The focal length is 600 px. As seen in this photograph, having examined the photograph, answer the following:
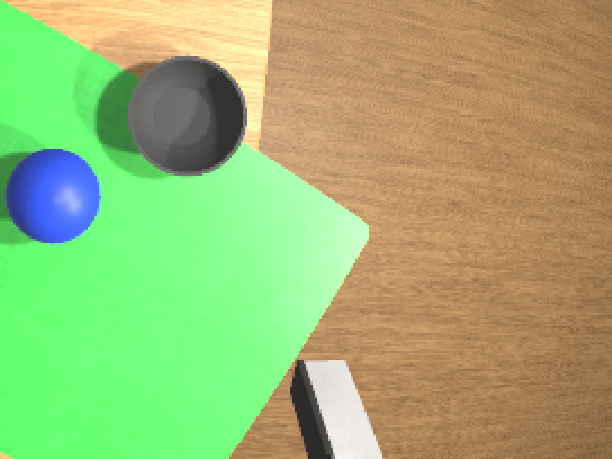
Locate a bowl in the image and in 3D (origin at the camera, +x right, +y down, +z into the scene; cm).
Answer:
(187, 115), at (-8.7, -8.6, 43.9)

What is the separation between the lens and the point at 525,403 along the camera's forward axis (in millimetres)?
1553

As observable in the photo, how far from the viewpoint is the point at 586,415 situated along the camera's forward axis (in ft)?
5.513

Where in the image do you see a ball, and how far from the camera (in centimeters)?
[52, 196], 35.3 centimeters

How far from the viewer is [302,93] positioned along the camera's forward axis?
3.782ft

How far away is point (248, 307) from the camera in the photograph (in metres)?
0.489

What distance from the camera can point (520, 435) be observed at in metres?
1.574

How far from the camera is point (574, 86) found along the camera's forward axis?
1430 millimetres

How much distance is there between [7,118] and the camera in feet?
1.284
